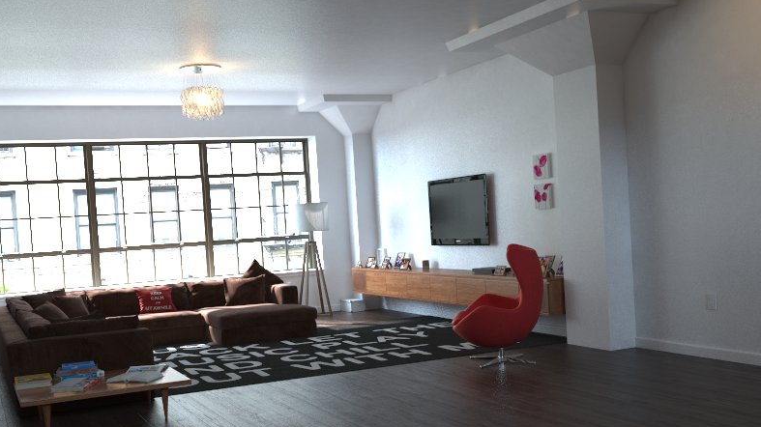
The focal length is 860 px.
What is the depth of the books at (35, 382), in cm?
608.7
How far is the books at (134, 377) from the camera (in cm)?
603.2
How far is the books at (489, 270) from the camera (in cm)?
954.8
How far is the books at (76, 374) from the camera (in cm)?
627.1
